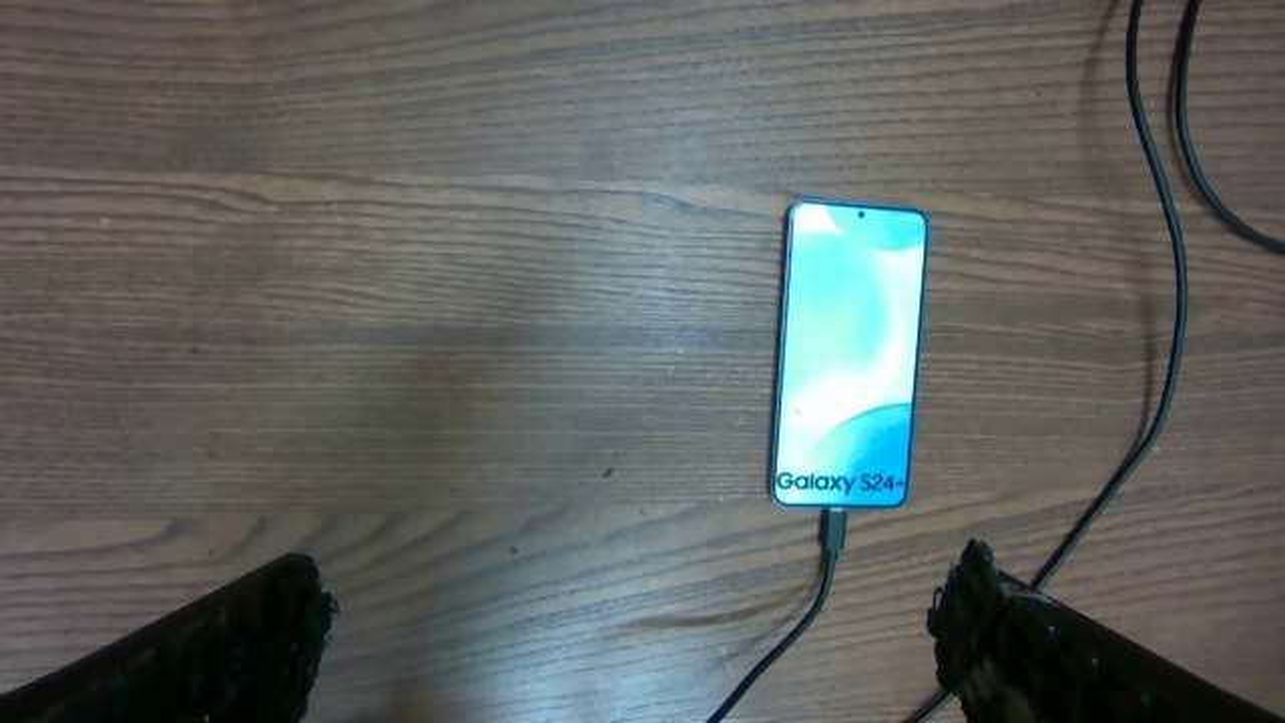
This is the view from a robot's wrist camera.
Could you tell me whether the phone at (854, 244) would fit into a gap 0.12 metres wide? True or false?
true
